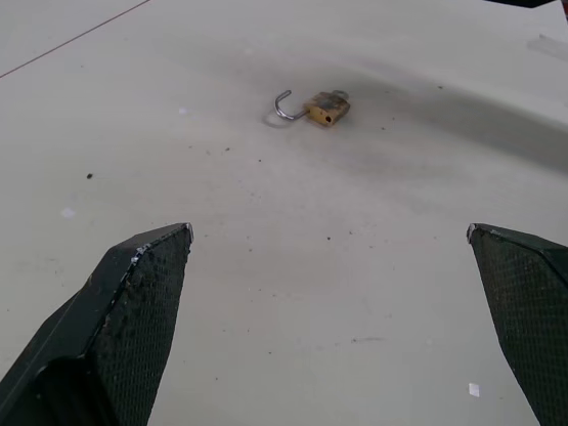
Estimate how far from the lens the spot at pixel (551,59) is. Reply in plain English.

The picture puts the spot at pixel (551,59) at a depth of 40.2 cm.

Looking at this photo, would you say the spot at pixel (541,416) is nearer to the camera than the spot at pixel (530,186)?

yes

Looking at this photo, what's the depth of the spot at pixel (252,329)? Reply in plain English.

The distance from the camera to the spot at pixel (252,329) is 15.1 cm.

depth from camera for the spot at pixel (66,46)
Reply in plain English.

From where the picture was taken, the spot at pixel (66,46) is about 25.6 cm away.

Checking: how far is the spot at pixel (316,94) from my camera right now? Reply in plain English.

From the look of it, the spot at pixel (316,94) is 26.2 cm from the camera.

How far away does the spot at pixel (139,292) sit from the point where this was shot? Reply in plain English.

The distance between the lens and the spot at pixel (139,292) is 7.2 cm.

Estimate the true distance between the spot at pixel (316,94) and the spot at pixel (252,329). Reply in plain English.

distance from the spot at pixel (316,94) to the spot at pixel (252,329) is roughly 16.6 cm

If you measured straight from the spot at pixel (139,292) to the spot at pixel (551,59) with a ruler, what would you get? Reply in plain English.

The vector from the spot at pixel (139,292) to the spot at pixel (551,59) has a length of 47.6 cm.

